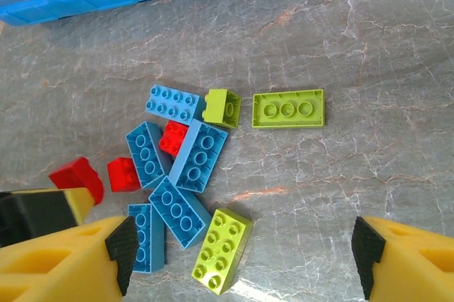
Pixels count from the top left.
Question: As seen from the wrist camera, should the blue brick near [182, 212] be pushed left or right so that it lines up with the gripper?
Answer: Right.

Question: Would moving right or moving left take the gripper toward the small green brick near [222, 111]?
Answer: Left.

Question: Is the tool center point of the end effector to the right of the green lego near [229, 231]?
Answer: Yes.

Question: Quick one: down or up in the image to get the gripper lined up with the green lego near [229, 231]?
Answer: Down.

